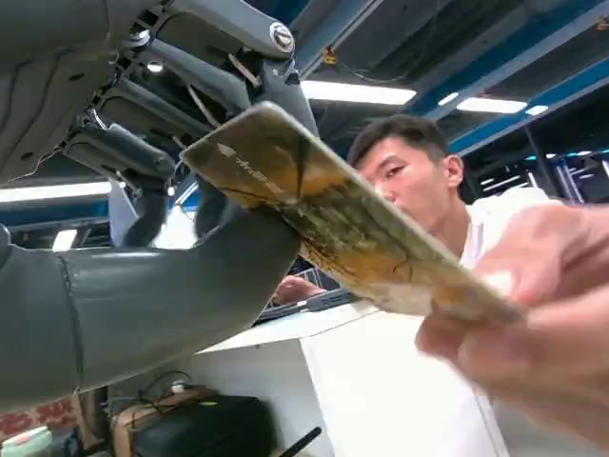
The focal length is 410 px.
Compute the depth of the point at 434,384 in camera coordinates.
Estimated at 38.8 cm.
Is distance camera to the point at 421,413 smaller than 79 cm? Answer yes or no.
Yes
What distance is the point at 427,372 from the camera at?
Estimated at 38.8 cm.
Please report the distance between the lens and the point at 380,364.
About 36.4 cm.
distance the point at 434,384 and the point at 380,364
Around 6.5 cm, point to point.
